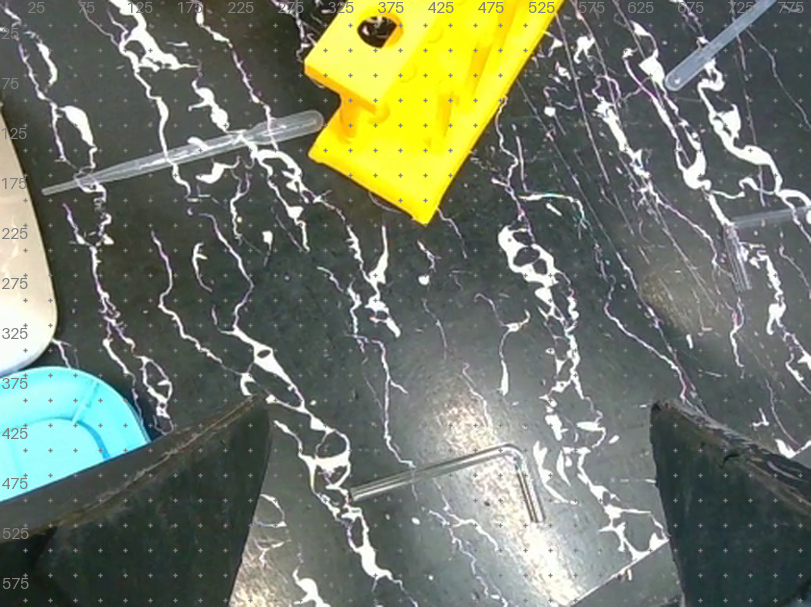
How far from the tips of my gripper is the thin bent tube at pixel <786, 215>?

356 millimetres

